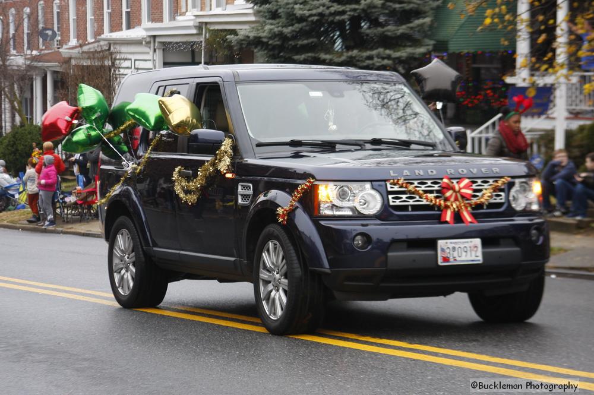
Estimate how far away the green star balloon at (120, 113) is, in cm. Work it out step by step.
Edge pixels: (118, 103), (118, 127)
Physical span ≈ 23.6 cm
Span in pixels = 127 - 103 = 24 px
Focal length ≈ 1050 px
Distance = focal length * physical span / span in pixels = 1050 * 23.6 / 24 = 1032.5 cm
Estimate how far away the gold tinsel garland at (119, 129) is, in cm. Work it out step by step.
Edge pixels: (105, 137), (134, 120)
Physical span ≈ 32.1 cm
Span in pixels = sqrt((134 - 105)^2 + (137 - 120)^2) = 34 px
Distance = focal length * physical span / span in pixels = 1050 * 32.1 / 34 = 991.3 cm
